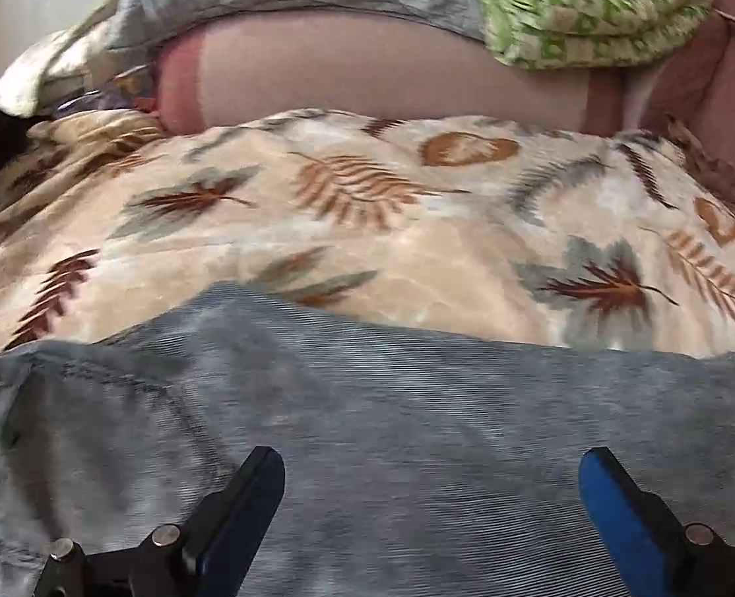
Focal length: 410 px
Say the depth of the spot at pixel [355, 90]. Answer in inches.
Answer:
Estimated at 21.7 in.
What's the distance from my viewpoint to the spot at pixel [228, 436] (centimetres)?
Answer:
17.2 cm, roughly.
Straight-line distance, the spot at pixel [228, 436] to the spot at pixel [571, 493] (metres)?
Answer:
Somewhere around 0.162 m.
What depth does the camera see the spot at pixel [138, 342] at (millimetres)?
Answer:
Close to 206 mm.
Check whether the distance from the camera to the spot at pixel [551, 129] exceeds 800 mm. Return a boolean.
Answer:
false
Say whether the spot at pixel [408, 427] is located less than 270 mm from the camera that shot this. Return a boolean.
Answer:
true
